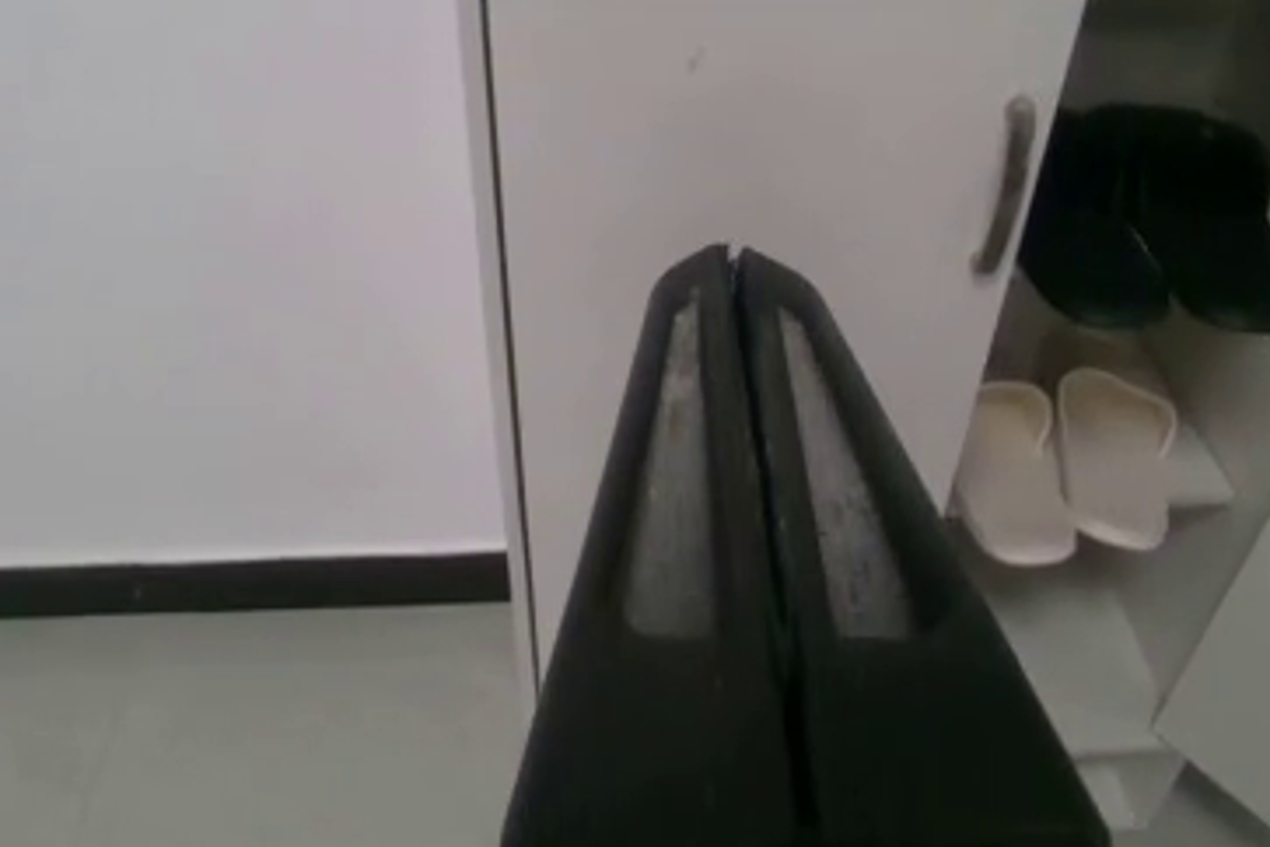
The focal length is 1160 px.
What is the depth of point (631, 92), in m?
0.45
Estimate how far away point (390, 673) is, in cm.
99.5
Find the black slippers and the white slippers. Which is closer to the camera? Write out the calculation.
Black slippers: pixel (1170, 253), depth ≈ 61.1 cm
White slippers: pixel (1075, 463), depth ≈ 75.1 cm
Compare the depths: 61.1 < 75.1
Closer to the camera: black slippers
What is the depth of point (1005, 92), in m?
0.46
